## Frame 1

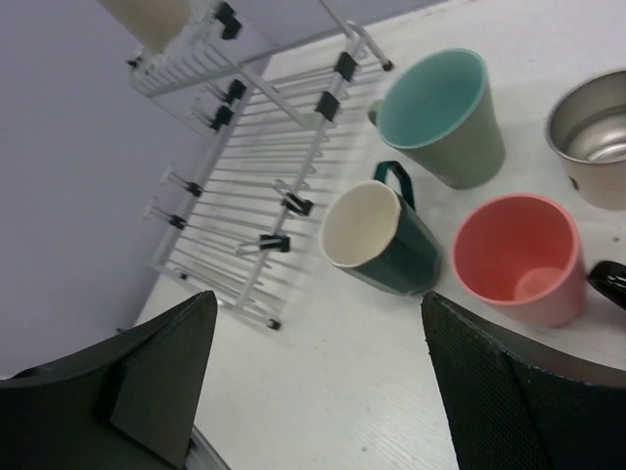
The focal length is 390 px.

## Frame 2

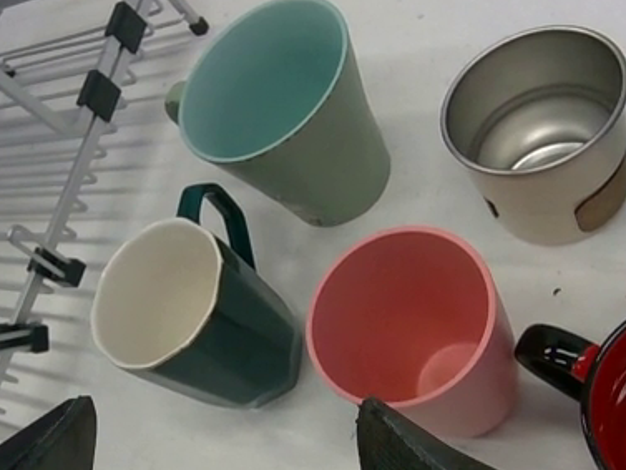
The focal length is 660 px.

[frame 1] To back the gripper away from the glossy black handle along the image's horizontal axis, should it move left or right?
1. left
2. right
1

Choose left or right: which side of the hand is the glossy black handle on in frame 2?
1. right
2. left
2

